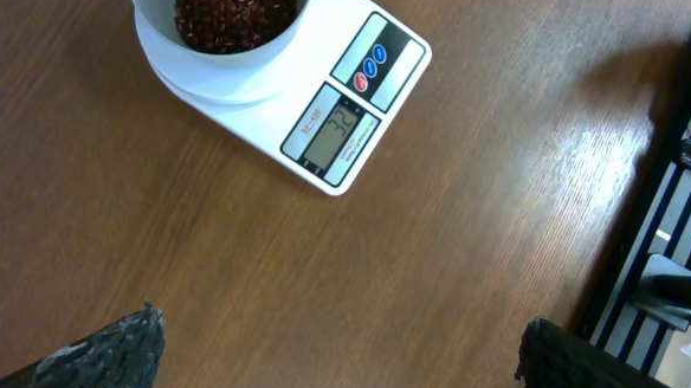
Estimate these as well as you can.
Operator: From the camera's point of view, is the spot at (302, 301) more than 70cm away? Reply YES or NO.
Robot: NO.
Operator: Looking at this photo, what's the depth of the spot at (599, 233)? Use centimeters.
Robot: Approx. 33.0cm.
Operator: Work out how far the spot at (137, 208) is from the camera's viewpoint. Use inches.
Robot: Approx. 12.3in.
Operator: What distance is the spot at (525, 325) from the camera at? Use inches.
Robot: Approx. 12.5in.
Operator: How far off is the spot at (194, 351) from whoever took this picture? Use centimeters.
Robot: Approx. 30.1cm.
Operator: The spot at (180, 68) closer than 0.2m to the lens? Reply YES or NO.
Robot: NO.
